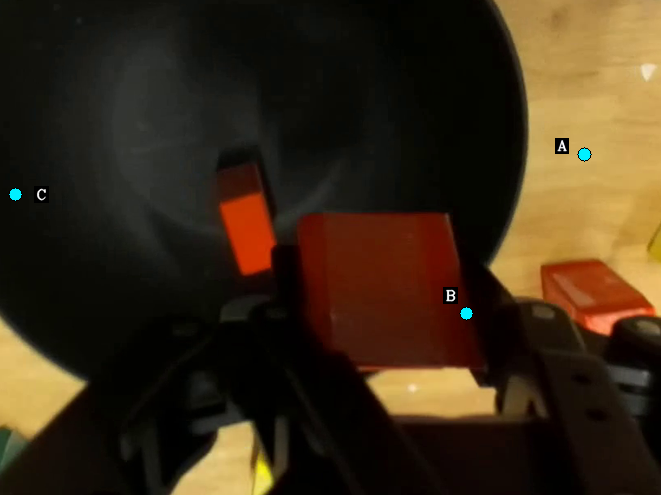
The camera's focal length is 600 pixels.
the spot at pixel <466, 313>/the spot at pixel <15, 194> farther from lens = spot at pixel <15, 194>
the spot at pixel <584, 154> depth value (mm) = 273
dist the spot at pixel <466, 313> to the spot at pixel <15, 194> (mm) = 142
